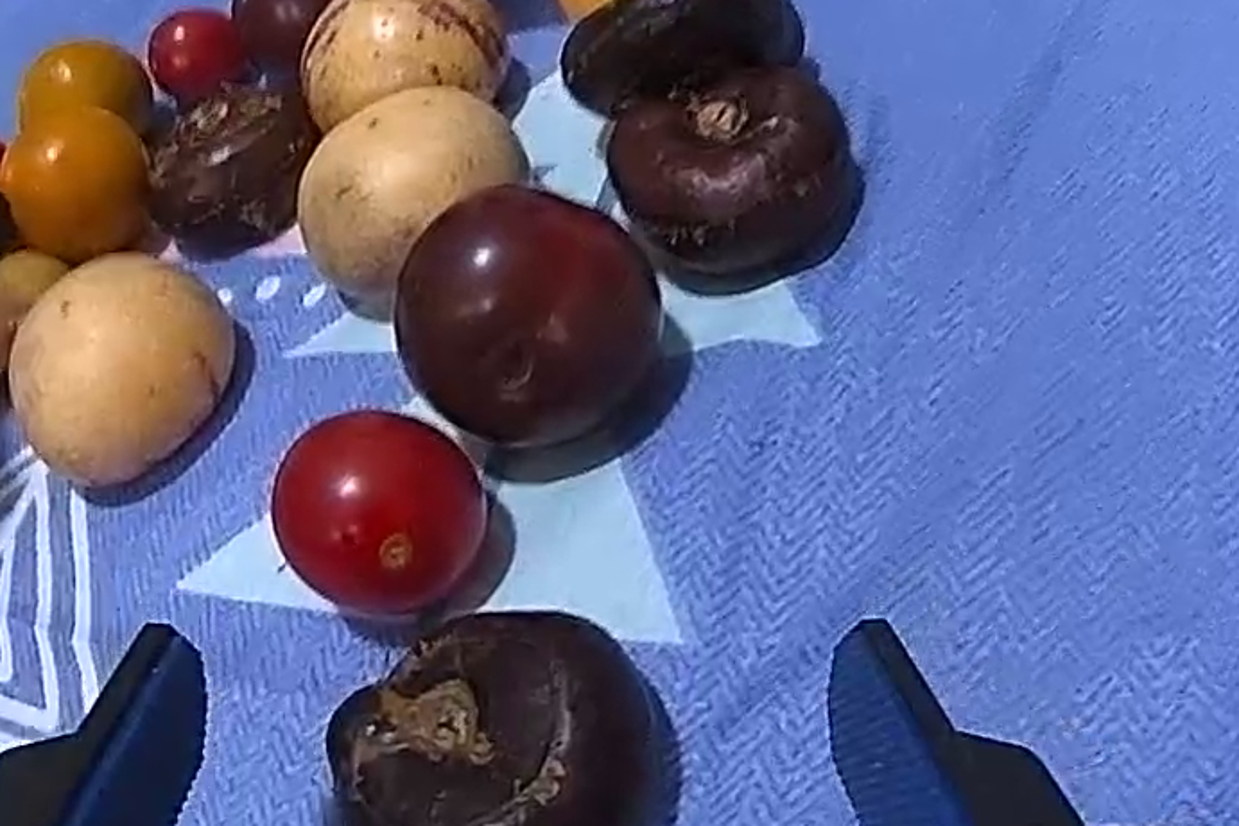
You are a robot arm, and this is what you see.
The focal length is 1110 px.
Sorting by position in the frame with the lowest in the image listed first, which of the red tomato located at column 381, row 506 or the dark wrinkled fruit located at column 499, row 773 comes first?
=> the dark wrinkled fruit
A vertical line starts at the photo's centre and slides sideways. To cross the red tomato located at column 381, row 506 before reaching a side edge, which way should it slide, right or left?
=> left
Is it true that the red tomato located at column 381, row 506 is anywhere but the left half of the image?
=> no
